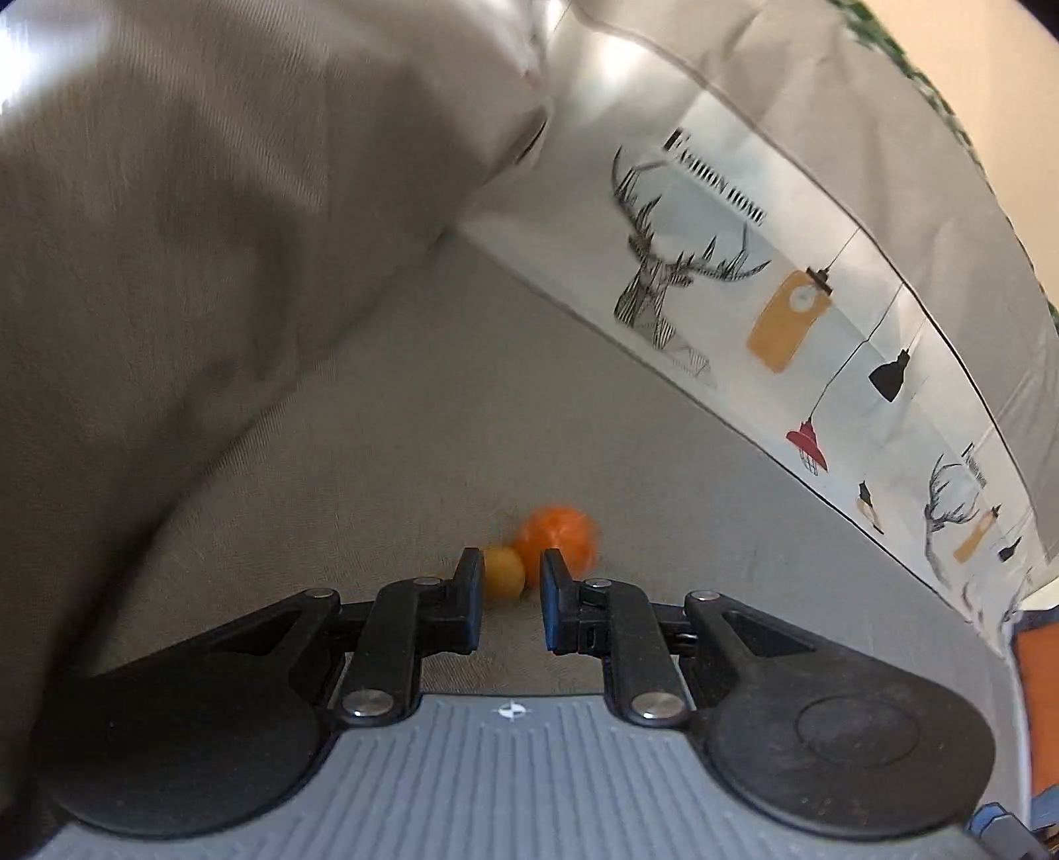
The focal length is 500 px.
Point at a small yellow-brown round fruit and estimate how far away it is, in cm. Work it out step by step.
Pixel: (503, 572)
Opposite edges: (503, 545), (505, 601)
Span in pixels = √((505 − 503)² + (601 − 545)²) = 56 px
True span ≈ 2.3 cm
Distance = focal length × true span ÷ span in pixels = 500 × 2.3 ÷ 56 = 20.5 cm
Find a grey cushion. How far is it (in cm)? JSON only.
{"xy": [199, 217], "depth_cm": 8.3}
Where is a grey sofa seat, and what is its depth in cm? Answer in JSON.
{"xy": [410, 423], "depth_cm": 23.2}
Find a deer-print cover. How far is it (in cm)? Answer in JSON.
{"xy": [760, 310], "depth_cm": 46.4}
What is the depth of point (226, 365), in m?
0.124
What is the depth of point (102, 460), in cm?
7.7
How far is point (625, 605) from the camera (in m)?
0.095
